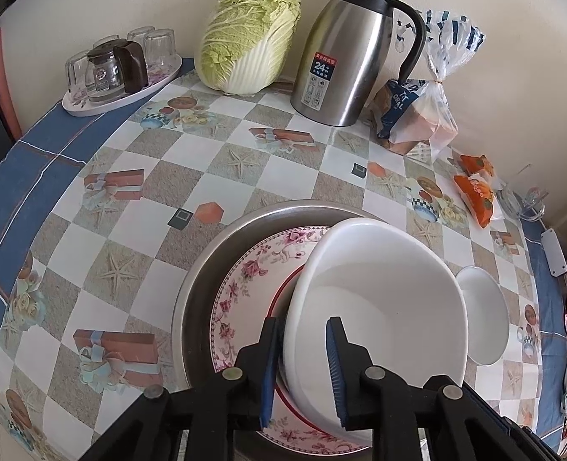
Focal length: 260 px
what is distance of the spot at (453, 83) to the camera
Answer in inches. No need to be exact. 15 in.
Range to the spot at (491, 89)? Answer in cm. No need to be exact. 34 cm.
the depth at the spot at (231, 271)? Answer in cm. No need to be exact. 18 cm.
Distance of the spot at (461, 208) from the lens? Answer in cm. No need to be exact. 37 cm.
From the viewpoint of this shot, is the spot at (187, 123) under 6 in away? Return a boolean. False
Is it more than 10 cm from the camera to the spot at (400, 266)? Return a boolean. True
